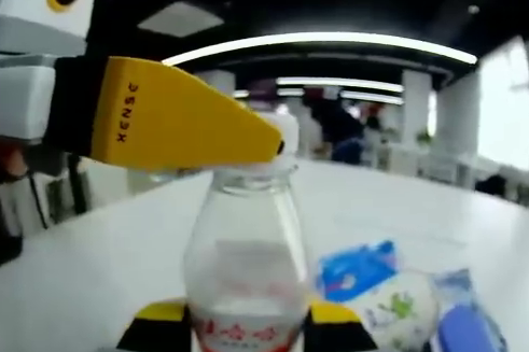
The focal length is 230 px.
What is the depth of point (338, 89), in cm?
282.4
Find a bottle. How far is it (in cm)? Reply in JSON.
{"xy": [247, 273], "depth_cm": 7.6}
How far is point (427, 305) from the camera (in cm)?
12.0
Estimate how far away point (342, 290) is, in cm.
20.8
